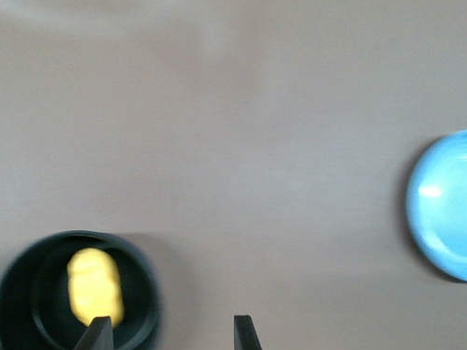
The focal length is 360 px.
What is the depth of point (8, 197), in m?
0.442
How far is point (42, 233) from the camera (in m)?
0.442
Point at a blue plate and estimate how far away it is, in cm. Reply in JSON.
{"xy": [450, 188], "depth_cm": 46.4}
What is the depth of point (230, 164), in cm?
45.9
